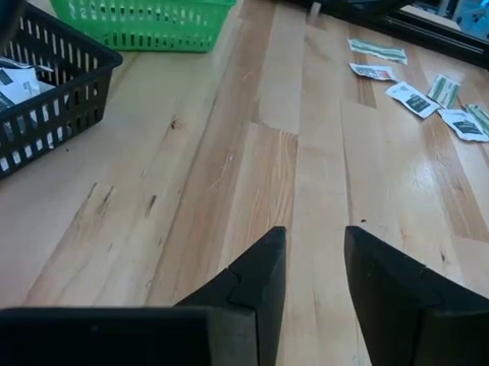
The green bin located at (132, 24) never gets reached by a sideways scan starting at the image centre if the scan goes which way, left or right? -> right
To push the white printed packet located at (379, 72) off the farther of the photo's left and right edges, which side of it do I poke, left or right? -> right
